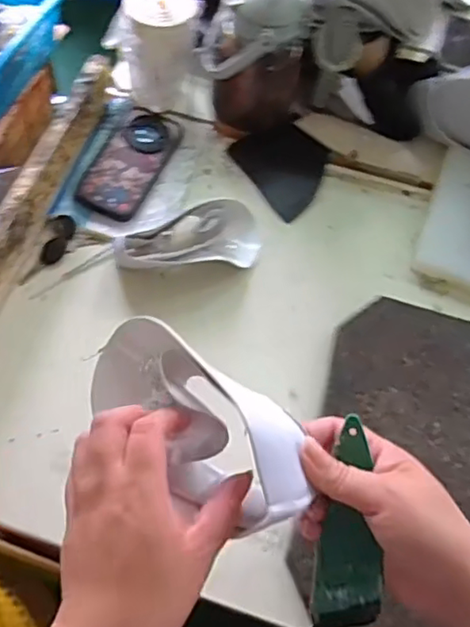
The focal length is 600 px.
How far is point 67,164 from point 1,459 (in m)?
0.34

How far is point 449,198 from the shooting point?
752 mm

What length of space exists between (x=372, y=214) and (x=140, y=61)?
13.86 inches

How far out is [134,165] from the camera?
29.22 inches

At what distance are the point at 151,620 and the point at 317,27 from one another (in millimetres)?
669

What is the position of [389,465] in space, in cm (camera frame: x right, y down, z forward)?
(9.0, 8.9, 37.5)

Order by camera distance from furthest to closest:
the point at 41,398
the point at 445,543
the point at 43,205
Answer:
1. the point at 43,205
2. the point at 41,398
3. the point at 445,543

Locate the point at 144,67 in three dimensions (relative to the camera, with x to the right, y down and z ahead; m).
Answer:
(-0.117, -0.319, 0.751)

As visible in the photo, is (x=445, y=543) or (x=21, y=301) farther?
(x=21, y=301)

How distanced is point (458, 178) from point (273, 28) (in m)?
0.29

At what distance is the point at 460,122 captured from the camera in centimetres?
78.7

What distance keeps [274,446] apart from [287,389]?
28.8 cm

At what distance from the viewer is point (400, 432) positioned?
24.45 inches

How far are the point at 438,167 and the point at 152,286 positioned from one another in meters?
0.41

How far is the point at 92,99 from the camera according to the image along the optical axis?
2.322 ft

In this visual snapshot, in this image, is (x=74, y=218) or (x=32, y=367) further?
(x=74, y=218)

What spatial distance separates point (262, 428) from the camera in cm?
36.1

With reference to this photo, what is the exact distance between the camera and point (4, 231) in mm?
591

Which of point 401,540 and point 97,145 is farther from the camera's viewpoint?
point 97,145

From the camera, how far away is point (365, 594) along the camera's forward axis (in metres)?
0.39

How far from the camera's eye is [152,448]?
0.34 metres

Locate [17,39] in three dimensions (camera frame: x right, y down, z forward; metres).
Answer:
(-0.452, -0.571, 1.182)

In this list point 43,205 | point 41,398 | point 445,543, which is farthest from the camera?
point 43,205
